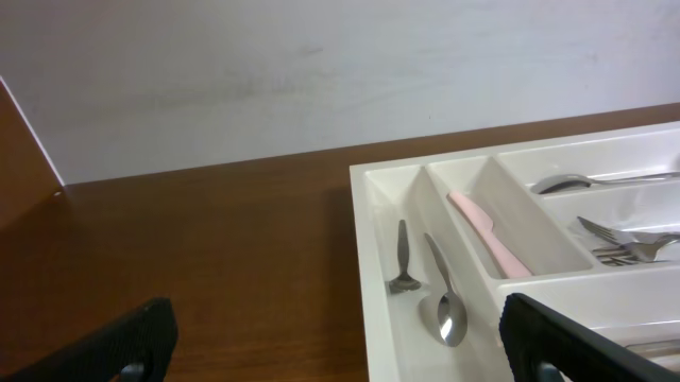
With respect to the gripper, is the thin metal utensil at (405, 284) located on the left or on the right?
Confirmed: right.
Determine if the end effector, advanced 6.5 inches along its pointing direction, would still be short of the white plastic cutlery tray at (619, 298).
no
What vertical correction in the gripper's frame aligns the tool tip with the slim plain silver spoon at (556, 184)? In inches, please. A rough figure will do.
Go 4 inches down.
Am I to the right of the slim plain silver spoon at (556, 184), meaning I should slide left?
no
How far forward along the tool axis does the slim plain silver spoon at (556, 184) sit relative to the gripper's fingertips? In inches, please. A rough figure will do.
About 12 inches.
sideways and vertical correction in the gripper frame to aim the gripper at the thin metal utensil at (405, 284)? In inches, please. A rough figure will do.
Shift 2 inches right and 6 inches down.
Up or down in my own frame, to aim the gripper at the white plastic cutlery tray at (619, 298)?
Go down.
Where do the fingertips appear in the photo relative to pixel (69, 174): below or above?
In the photo, the fingertips are below pixel (69, 174).
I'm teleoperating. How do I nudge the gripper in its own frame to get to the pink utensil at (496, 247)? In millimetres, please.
The gripper should go 150 millimetres right, 122 millimetres down and 203 millimetres forward.
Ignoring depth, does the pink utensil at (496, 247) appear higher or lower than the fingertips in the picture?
The pink utensil at (496, 247) is higher in the picture.
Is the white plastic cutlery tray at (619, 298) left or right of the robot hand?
Confirmed: right.
